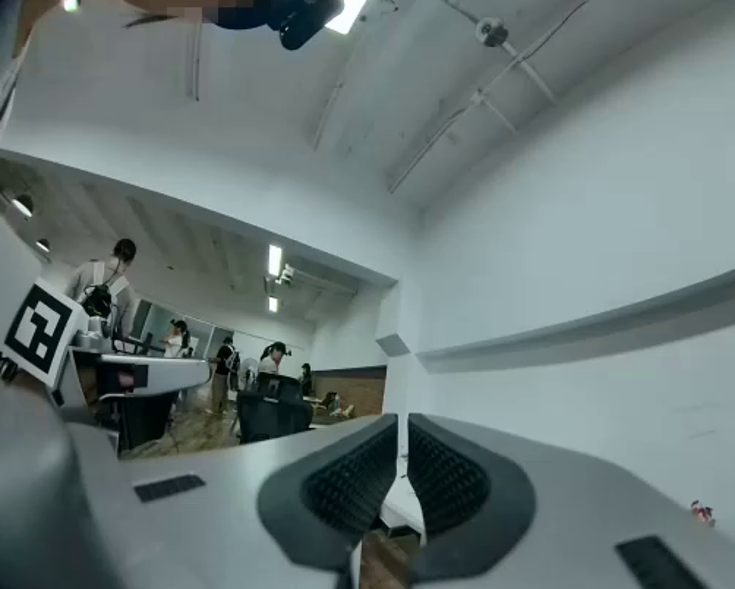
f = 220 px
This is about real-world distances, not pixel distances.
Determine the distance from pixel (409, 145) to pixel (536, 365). roughly 7.4 feet
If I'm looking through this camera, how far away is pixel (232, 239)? roughly 14.4 feet
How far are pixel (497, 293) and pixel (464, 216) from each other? roughly 2.8 feet
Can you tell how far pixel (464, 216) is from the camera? roughly 5.6 feet
